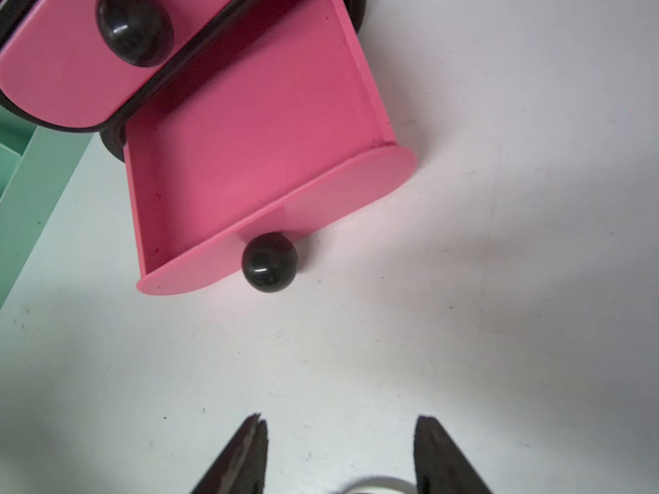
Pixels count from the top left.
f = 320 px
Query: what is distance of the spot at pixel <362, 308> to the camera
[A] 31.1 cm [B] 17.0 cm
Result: B
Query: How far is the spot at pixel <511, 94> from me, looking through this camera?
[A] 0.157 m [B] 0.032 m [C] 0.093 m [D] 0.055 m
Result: A
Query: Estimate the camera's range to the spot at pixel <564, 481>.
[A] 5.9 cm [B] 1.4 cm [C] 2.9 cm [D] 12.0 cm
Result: D
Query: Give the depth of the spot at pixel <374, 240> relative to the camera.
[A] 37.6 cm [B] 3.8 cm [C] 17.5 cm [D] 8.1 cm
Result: C
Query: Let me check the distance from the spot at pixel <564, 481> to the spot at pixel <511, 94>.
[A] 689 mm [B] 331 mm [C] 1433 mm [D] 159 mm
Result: D
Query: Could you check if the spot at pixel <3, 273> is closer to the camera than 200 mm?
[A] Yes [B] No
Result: B
